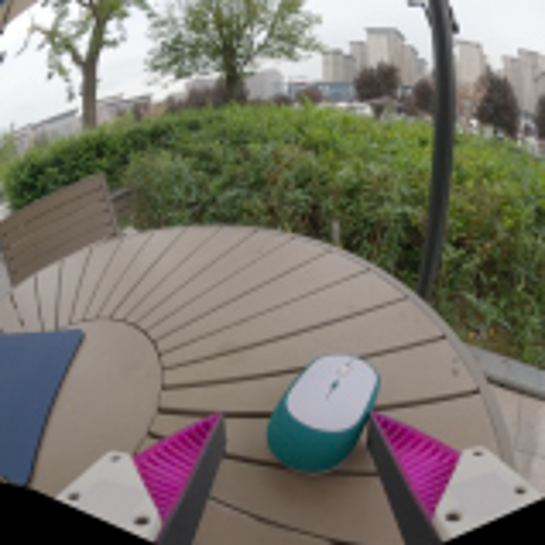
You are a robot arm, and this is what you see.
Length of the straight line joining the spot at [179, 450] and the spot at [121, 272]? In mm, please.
374 mm
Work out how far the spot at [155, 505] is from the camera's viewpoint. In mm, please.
65 mm
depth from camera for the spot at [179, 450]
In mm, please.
105 mm
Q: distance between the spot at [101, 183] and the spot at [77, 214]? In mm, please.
143 mm
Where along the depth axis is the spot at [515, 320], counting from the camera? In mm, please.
1071 mm
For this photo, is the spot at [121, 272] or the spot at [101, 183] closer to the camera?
the spot at [121, 272]
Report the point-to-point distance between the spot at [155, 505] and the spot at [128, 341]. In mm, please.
246 mm
